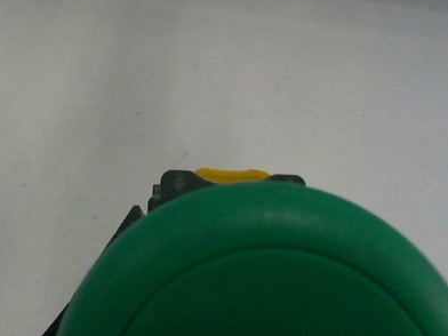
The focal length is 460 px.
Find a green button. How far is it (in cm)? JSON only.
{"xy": [266, 293], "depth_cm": 6.3}
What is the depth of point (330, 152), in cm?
30.9
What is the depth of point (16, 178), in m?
0.280
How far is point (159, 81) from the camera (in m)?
0.333
